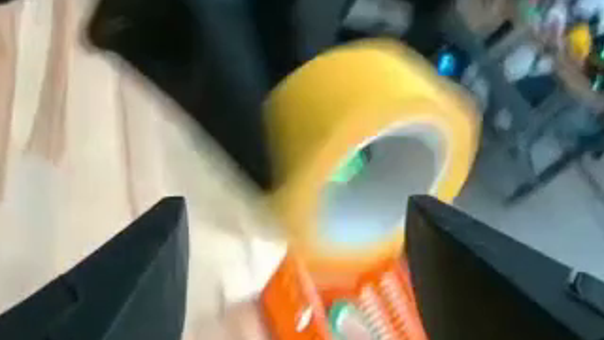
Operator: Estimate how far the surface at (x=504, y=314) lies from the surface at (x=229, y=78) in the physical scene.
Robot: 4.1 inches
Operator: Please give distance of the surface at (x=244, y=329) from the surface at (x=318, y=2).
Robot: 13.2 inches
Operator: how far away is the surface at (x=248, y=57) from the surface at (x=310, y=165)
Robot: 1.4 inches
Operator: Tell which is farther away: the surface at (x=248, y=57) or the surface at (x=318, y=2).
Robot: the surface at (x=318, y=2)
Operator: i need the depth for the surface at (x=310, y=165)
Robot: 5.9 inches
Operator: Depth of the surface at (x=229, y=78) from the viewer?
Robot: 6.4 inches
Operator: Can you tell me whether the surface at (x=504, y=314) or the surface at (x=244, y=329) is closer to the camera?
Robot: the surface at (x=504, y=314)
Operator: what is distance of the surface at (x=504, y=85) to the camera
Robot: 141.3 inches
